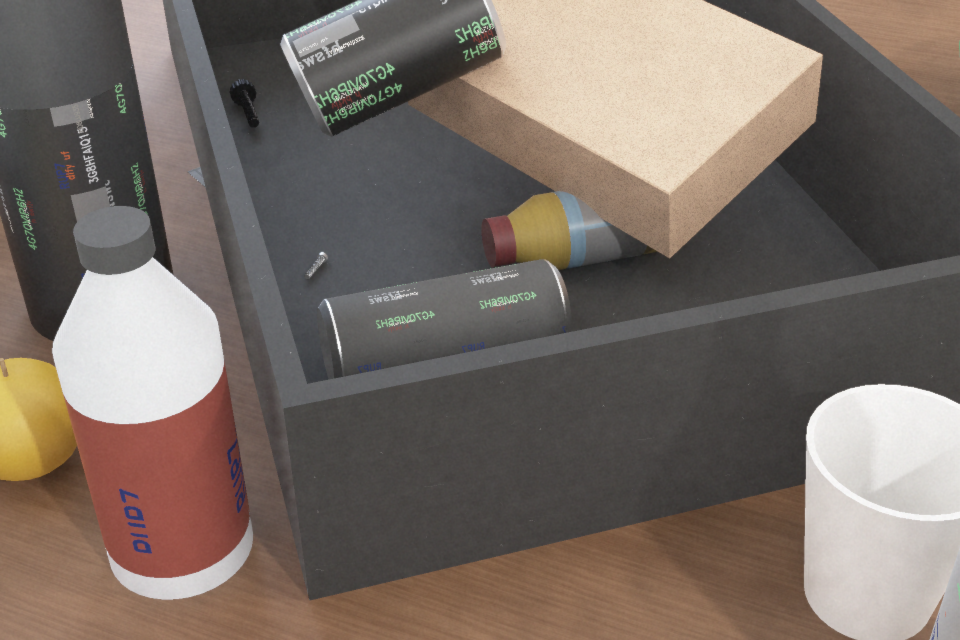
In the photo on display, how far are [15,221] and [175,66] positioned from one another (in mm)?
350

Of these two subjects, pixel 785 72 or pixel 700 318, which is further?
pixel 785 72

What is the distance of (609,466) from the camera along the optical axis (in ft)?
1.98

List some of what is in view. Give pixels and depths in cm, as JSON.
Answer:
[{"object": "bolt", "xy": [245, 99], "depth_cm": 94.8}, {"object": "cup", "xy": [866, 542], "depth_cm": 52.9}]

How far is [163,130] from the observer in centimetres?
94.6

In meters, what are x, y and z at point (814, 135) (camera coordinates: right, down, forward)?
(0.220, -0.121, 0.842)

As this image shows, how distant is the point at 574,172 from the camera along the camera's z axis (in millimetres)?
759

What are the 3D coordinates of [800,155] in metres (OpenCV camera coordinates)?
(0.216, -0.111, 0.865)

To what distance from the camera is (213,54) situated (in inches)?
40.82

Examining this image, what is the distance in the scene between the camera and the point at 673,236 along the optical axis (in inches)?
28.86

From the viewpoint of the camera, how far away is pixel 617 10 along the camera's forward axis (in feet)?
2.64

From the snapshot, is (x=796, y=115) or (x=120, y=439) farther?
(x=796, y=115)

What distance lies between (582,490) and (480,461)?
0.198ft

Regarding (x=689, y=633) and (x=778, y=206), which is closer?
(x=689, y=633)

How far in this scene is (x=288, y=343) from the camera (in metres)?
0.56

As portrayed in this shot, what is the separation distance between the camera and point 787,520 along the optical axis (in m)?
0.63

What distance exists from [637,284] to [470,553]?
0.24m

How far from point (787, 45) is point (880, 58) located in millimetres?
56
